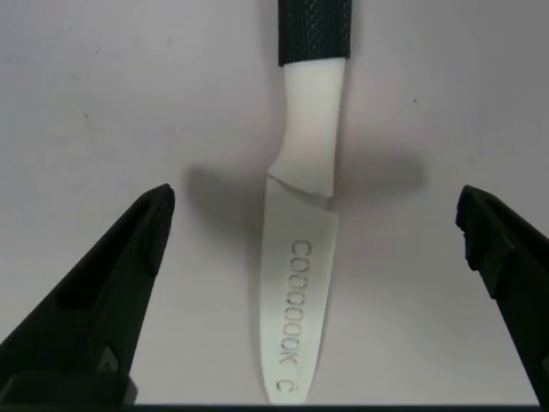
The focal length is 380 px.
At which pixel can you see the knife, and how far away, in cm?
[307,263], 14.1 cm

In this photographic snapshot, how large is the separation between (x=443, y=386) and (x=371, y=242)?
0.08 metres

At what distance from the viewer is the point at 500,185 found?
5.29 inches

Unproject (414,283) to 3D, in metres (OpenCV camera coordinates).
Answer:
(0.057, 0.031, 0.150)

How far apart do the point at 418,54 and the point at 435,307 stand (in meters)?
0.10

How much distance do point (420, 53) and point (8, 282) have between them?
7.23 inches

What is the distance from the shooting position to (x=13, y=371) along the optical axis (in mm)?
63

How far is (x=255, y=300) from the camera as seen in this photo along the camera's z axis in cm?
15.8

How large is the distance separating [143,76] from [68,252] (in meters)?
0.08

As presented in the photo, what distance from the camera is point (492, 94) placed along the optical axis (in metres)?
0.12

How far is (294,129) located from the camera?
0.408 ft

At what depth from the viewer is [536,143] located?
0.422ft

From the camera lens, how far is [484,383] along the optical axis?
0.17 m

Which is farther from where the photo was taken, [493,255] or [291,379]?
[291,379]

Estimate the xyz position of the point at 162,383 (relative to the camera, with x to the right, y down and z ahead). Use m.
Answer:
(-0.052, 0.083, 0.177)

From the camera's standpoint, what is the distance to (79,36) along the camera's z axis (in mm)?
126
